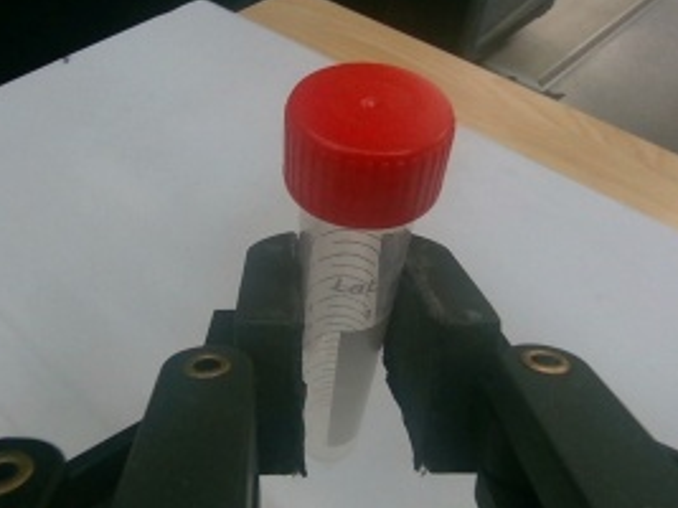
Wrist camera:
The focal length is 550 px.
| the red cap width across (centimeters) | 1.7 |
